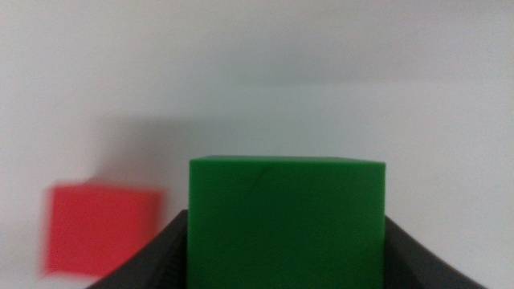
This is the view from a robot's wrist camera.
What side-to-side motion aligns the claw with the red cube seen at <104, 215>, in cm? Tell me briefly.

Approximately 8.7 cm left.

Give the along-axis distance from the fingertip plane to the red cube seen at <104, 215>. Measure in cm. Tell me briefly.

It's 6.7 cm.

